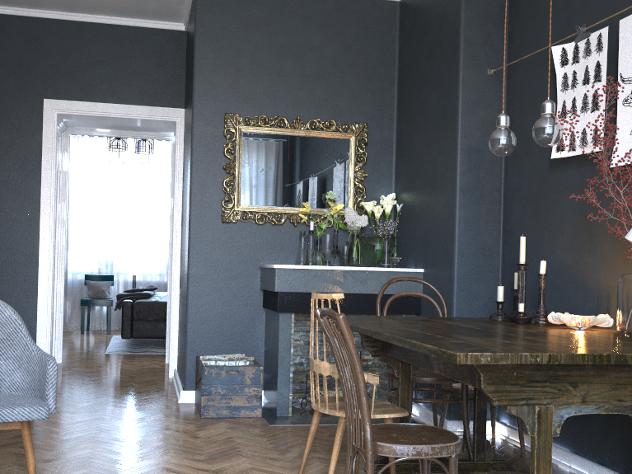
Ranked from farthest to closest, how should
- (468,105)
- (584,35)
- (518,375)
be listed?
1. (468,105)
2. (584,35)
3. (518,375)

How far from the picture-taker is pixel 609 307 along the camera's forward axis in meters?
3.38

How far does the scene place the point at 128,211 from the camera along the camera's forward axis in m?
10.5

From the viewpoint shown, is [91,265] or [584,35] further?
[91,265]

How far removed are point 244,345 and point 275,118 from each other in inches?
64.3

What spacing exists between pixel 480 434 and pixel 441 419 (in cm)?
66

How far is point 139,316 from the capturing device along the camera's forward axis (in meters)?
7.84

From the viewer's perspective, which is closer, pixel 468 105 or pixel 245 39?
pixel 468 105

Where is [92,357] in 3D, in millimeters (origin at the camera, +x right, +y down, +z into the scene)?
(-2259, 1217, 7288)

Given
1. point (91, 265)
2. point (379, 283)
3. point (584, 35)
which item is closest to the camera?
point (584, 35)

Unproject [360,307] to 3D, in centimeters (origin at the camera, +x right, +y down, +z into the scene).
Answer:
(29, 45, 473)

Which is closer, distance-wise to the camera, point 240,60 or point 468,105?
point 468,105

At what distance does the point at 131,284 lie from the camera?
1049 cm

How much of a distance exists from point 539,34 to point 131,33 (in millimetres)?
3500

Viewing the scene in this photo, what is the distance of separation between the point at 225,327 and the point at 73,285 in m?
5.86

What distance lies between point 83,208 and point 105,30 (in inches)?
185

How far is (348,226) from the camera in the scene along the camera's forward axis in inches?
206

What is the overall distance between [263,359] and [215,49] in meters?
2.21

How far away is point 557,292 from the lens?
3807mm

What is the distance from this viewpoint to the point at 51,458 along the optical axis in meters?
3.43

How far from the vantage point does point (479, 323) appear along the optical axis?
3257mm

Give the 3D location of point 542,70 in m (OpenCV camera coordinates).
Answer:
(1.23, -0.91, 4.06)

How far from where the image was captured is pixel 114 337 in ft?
30.6
